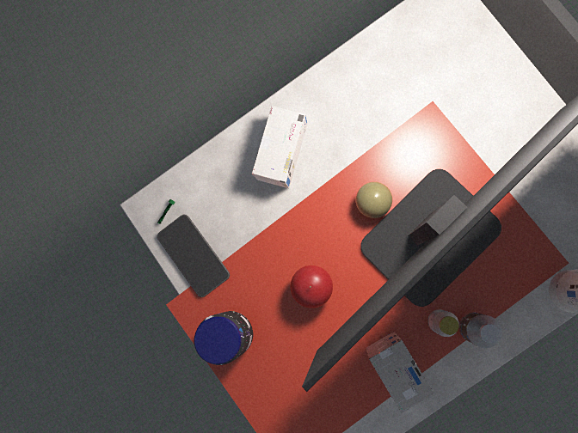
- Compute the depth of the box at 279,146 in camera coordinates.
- 1.112m
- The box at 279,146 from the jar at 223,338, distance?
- 0.355m
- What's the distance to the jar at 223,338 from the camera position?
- 1.030m
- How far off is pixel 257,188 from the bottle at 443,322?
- 0.423m
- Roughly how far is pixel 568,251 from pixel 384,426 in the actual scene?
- 0.461m
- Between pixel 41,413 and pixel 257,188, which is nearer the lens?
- pixel 257,188
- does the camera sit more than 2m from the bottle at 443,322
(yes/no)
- no
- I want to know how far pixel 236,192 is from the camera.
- 1.187m
